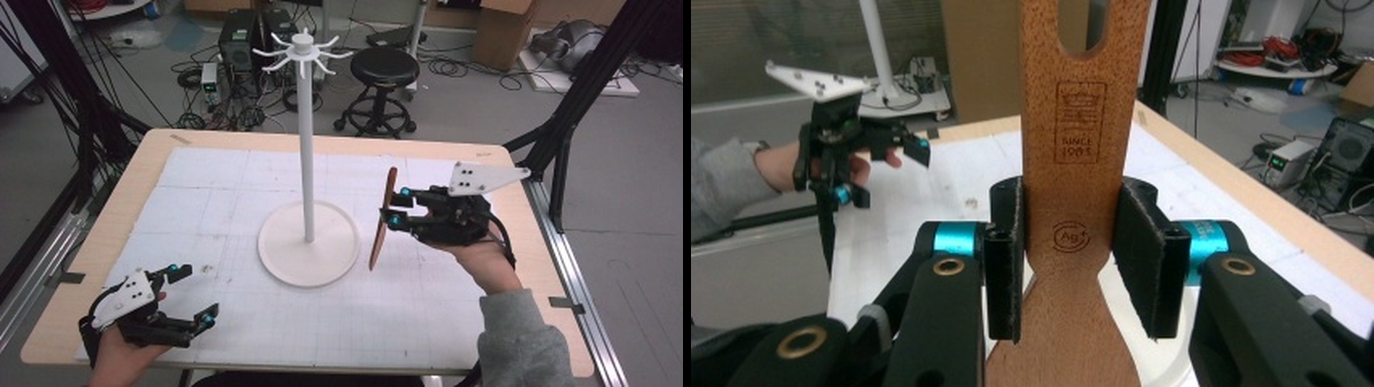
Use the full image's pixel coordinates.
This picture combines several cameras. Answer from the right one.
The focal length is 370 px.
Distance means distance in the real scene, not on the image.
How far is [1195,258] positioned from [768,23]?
2.697 metres

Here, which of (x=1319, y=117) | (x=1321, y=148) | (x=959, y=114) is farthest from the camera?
(x=1319, y=117)

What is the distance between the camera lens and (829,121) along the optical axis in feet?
1.252

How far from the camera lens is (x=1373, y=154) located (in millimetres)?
1294

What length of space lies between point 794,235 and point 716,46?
1.485 m

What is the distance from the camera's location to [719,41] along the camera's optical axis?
2026 millimetres

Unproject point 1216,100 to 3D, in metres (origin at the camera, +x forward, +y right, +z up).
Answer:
(2.400, 1.214, 0.621)

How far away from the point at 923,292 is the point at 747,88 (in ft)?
9.218

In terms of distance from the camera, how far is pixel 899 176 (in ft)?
1.770

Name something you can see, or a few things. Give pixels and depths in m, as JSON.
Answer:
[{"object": "wooden spatula", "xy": [1078, 161], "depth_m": 0.089}]

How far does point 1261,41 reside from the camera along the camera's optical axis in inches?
101.09

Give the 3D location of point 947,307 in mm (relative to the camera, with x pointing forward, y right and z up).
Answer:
(57, -13, -18)

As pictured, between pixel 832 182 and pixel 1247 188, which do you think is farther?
pixel 1247 188

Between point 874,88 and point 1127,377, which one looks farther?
point 874,88

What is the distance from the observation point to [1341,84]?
2.573m

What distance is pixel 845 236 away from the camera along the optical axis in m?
0.435

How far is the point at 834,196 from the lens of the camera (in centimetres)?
34.9

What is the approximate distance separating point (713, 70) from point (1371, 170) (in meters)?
3.250
